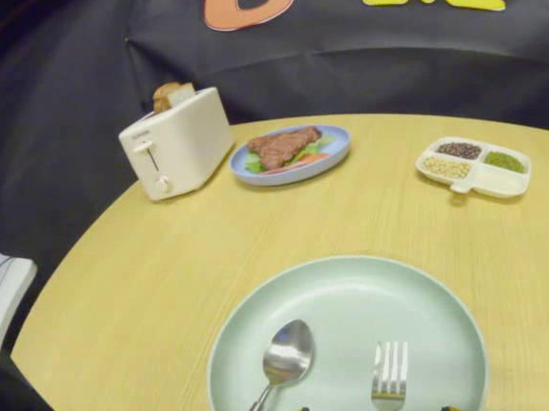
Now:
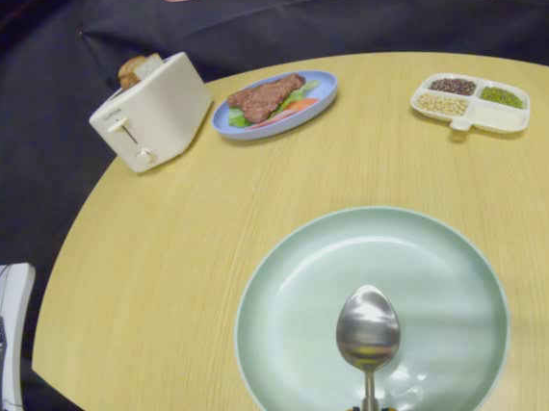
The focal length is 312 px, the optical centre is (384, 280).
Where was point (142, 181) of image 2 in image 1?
[155, 208]
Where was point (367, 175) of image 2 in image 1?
[366, 229]
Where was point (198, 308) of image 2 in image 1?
[183, 333]
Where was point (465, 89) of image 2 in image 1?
[470, 154]
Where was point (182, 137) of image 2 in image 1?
[200, 172]
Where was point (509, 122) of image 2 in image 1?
[509, 186]
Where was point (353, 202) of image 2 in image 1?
[349, 253]
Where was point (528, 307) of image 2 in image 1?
[512, 363]
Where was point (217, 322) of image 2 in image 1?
[197, 349]
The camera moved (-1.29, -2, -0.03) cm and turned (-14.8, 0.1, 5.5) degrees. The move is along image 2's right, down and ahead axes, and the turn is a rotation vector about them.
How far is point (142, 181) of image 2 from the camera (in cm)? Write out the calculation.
In image 1: (155, 208)
Lens distortion: too large to triangulate
Estimated depth ≈ 36.7 cm
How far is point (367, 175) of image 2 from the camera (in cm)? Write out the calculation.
In image 1: (366, 229)
Lens distortion: too large to triangulate
Estimated depth ≈ 31.4 cm
